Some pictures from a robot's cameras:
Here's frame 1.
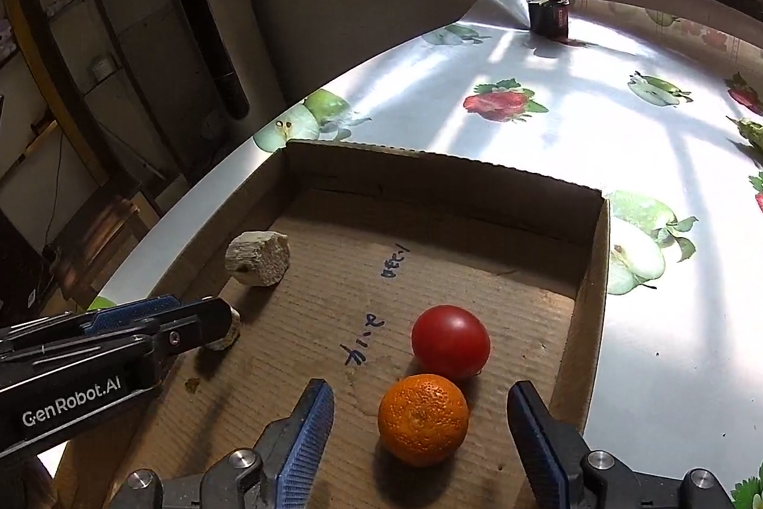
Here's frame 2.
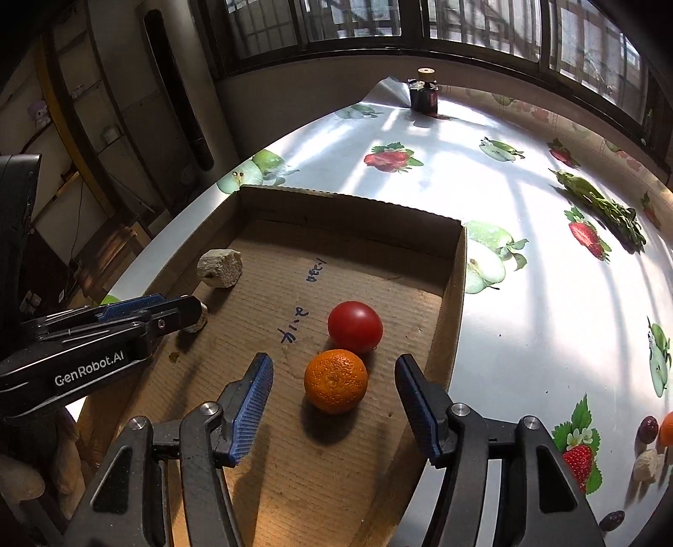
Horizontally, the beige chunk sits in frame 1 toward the left.
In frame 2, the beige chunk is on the left.
